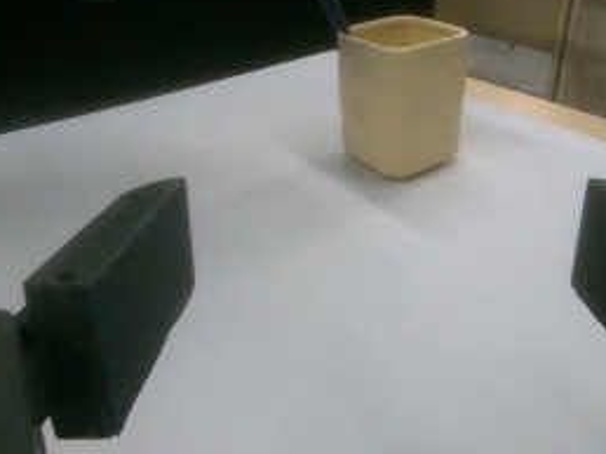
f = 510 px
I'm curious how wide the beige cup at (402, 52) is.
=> Edge to edge, the beige cup at (402, 52) spans 94 millimetres.
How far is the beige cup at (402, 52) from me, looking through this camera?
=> In this image, the depth of the beige cup at (402, 52) is roughly 357 millimetres.
